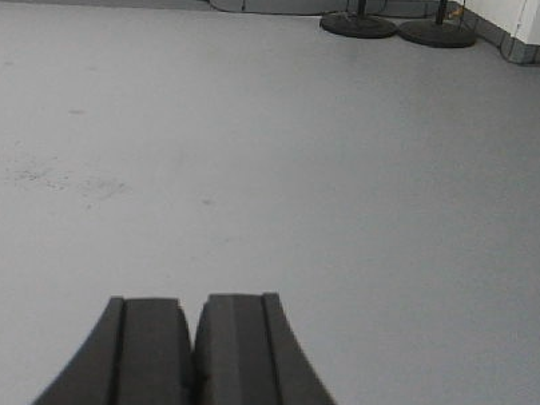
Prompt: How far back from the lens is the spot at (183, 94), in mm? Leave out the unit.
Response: 2551

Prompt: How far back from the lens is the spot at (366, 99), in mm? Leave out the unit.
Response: 2697

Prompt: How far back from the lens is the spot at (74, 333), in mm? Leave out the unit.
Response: 1343

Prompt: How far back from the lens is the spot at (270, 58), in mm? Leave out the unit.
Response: 3030

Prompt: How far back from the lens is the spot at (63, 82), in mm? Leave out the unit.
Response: 2545

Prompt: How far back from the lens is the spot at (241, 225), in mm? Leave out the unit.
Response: 1781

